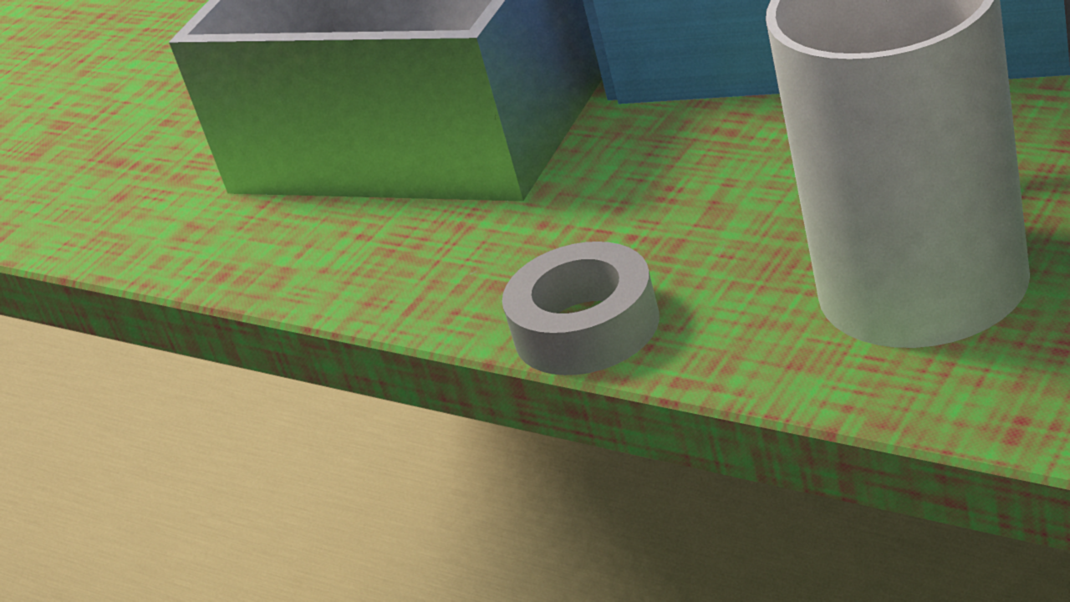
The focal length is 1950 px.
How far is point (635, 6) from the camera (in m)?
0.79
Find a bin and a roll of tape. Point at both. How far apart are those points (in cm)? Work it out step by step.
Bin: pixel (387, 94), depth: about 77.3 cm
Roll of tape: pixel (589, 329), depth: about 67.1 cm
Offset across the image: about 12.0 cm
Depth offset = 77.3 - 67.1 = 10.2 cm
Straight-line distance = sqrt(offset across the image^2 + depth offset^2) = sqrt(12.0^2 + 10.2^2) = 15.7 cm
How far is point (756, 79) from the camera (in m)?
0.80
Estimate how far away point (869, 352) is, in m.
0.65
